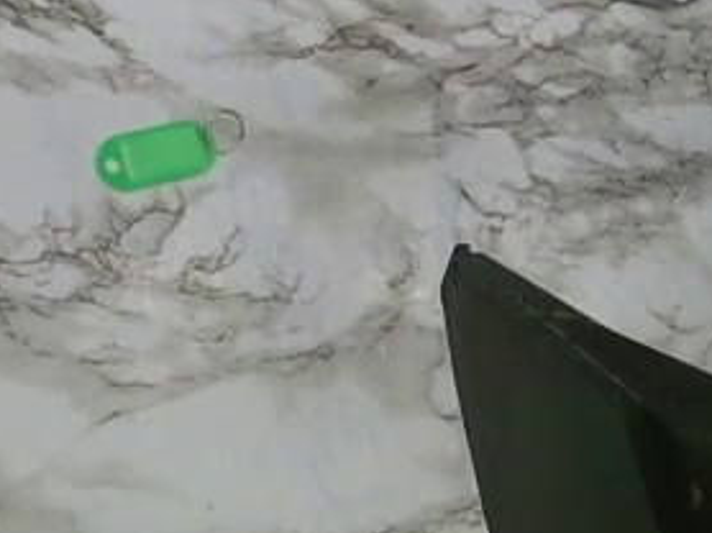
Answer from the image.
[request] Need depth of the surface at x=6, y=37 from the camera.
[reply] 36cm
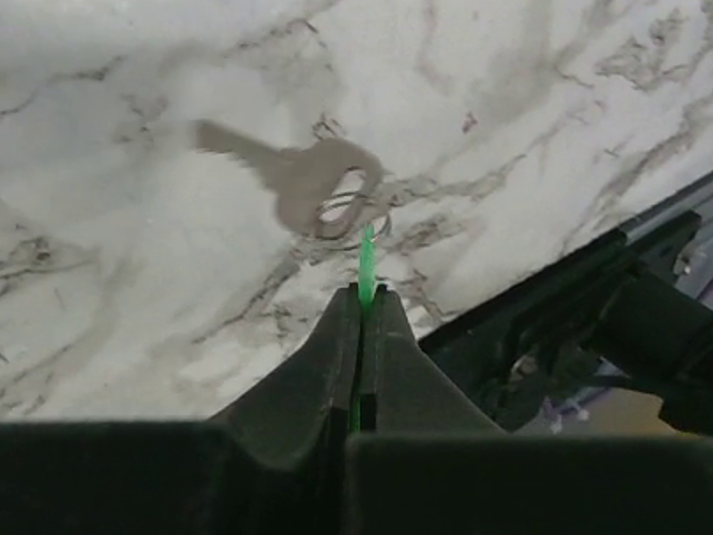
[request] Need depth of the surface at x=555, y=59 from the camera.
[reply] 27cm
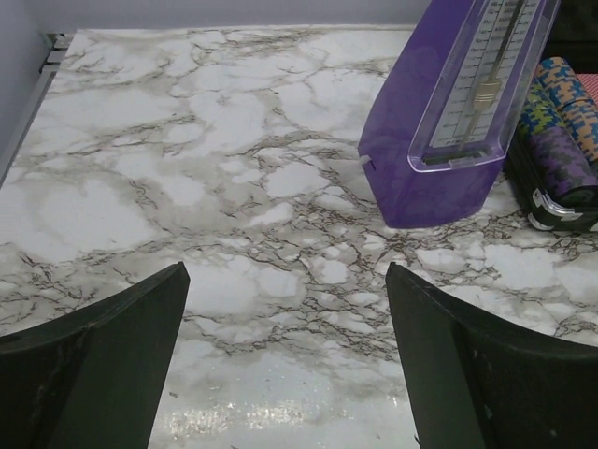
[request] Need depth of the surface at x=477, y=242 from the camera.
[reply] 31cm
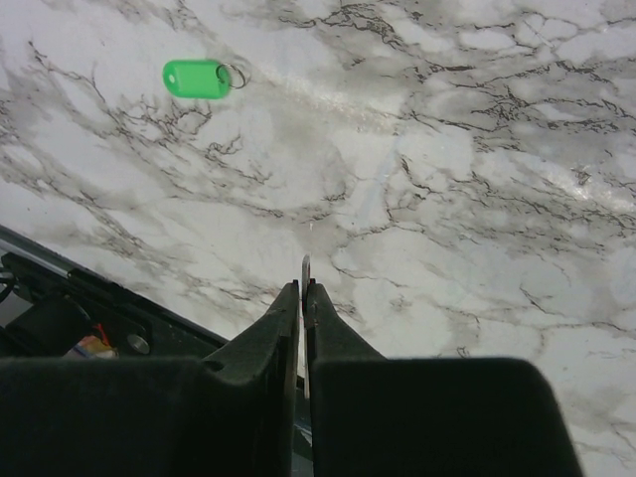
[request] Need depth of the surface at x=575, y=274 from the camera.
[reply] 23cm
